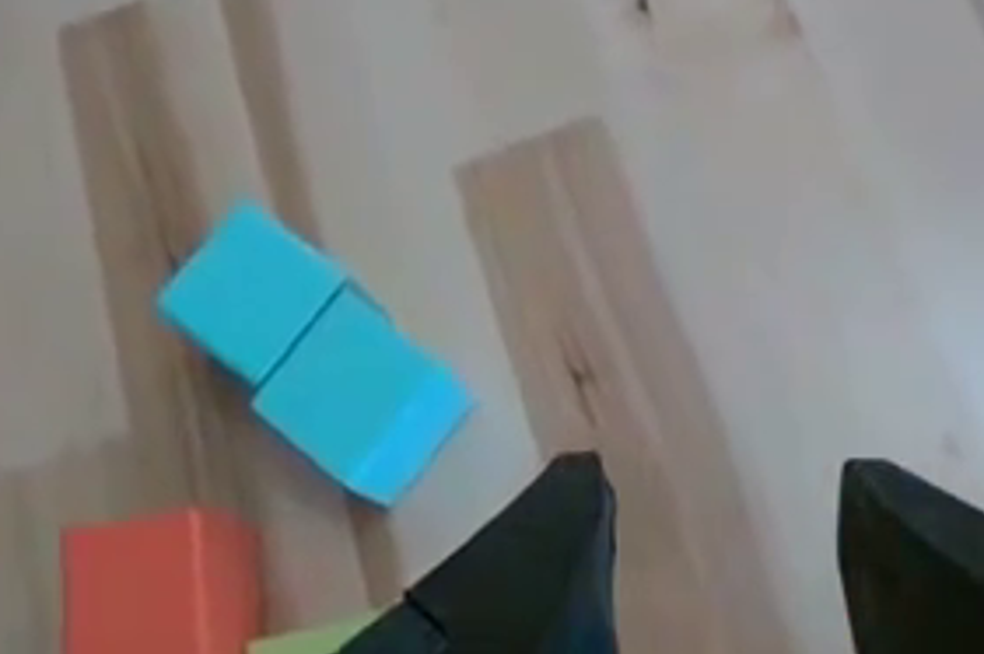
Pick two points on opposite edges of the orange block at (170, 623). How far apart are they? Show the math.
True size ~ 3.5 cm
Opposite edges: (66, 626), (258, 622)
Apparent size = sqrt((258 - 66)**2 + (626 - 622)**2) = 192 px
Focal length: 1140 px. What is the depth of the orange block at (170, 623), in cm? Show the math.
Depth = focal length * true size / apparent size = 1140 * 3.5 / 192 = 20.8 cm
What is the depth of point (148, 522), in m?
0.220
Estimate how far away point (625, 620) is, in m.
0.237
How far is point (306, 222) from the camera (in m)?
0.271
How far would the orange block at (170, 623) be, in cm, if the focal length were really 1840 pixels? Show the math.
Depth = focal length * true size / apparent size = 1840 * 3.5 / 192 = 33.5 cm
